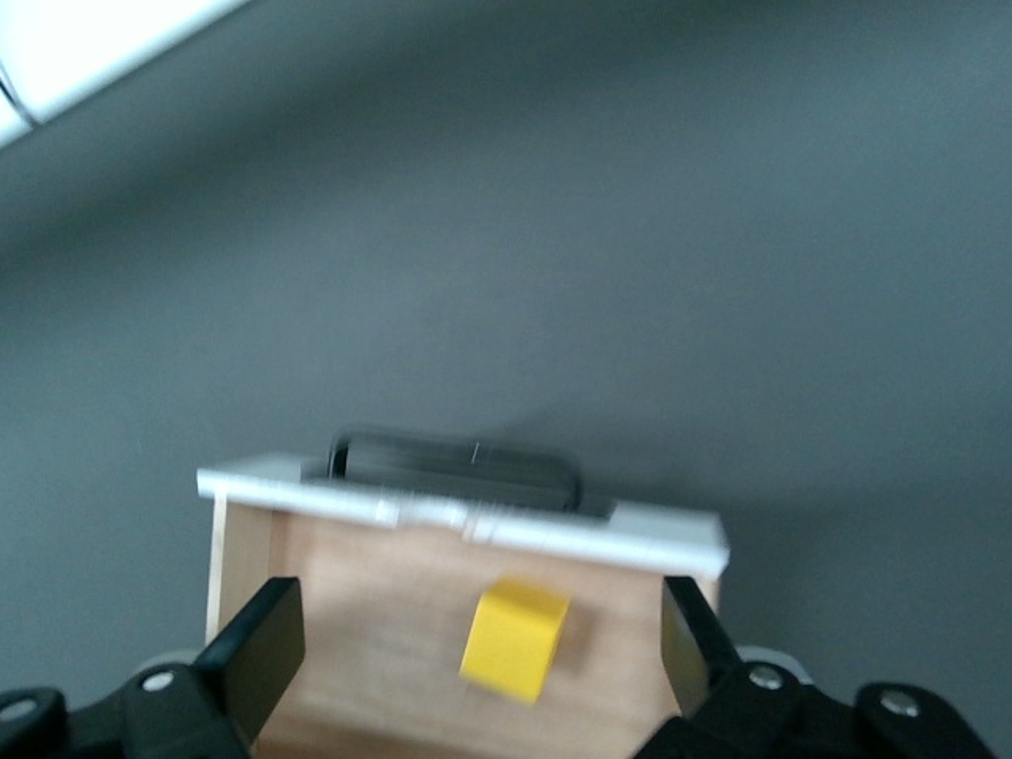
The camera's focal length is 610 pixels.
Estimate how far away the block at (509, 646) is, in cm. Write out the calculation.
Physical span ≈ 6.6 cm
Edges: (495, 691), (530, 586)
Span in the image = √((530 − 495)² + (691 − 586)²) = 111 px
Depth = focal length × physical span ÷ span in the image = 610 × 6.6 ÷ 111 = 36.3 cm
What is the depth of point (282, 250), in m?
0.543
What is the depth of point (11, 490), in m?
0.637
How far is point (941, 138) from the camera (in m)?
0.426
